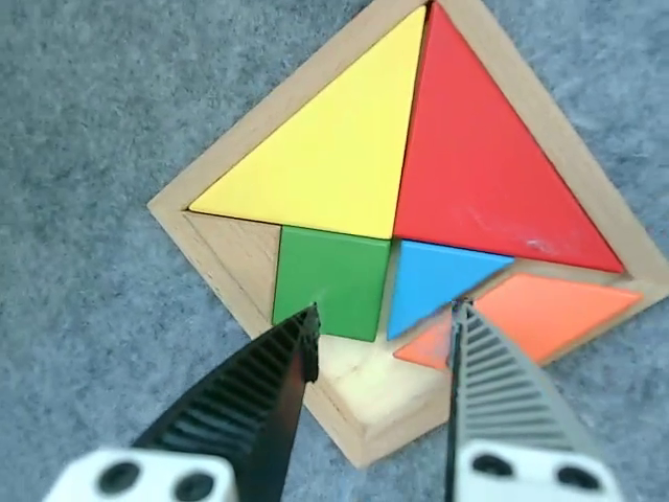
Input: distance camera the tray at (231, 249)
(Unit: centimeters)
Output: 15.7 cm
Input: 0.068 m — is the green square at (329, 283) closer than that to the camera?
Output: no
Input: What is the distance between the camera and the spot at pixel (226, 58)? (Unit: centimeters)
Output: 15.2 cm
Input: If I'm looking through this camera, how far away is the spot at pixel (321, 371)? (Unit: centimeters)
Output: 16.7 cm
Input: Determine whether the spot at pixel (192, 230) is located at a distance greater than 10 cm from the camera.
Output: yes
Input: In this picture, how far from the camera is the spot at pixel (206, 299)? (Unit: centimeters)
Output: 17.2 cm
